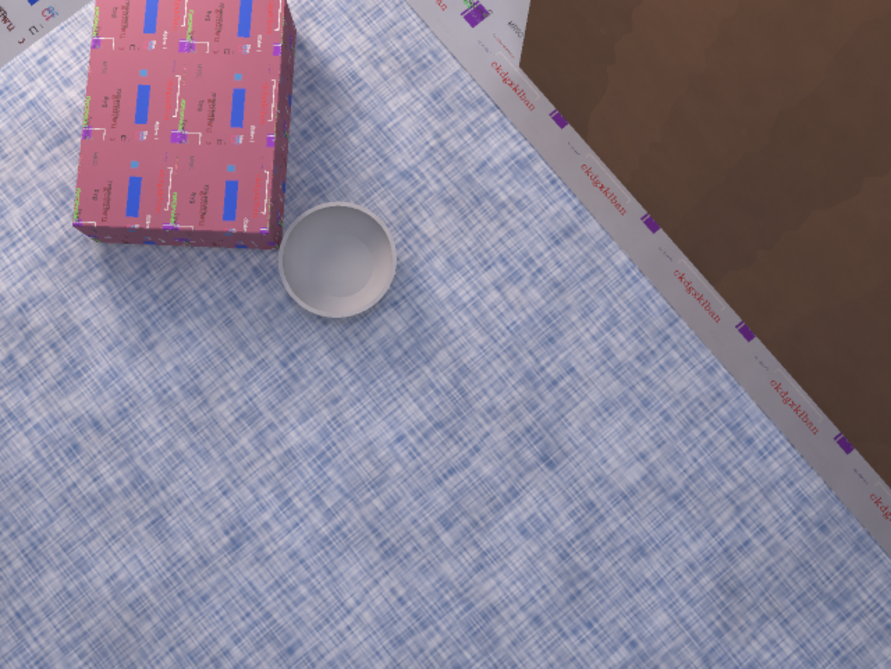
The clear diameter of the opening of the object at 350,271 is 7.9 cm.
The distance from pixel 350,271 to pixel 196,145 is 13.9 cm.
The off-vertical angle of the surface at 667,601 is 90 deg.
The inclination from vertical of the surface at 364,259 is 89 deg.
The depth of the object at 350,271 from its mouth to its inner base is 2.1 cm.
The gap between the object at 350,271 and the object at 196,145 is 0.4 cm.
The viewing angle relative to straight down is 9 deg.
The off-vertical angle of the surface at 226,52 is 90 deg.
